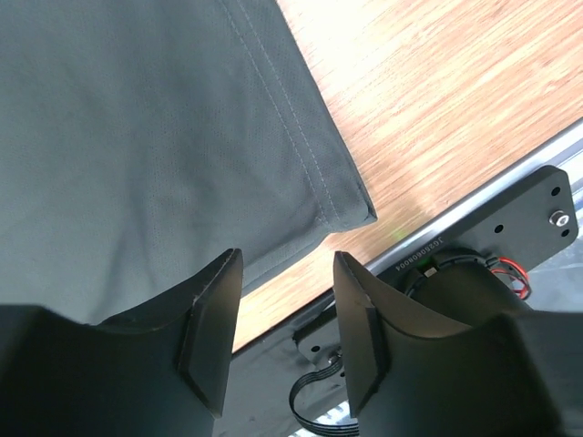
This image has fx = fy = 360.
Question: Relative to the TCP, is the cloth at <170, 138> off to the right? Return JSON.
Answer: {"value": false}

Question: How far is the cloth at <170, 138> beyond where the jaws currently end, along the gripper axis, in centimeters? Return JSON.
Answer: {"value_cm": 4.9}

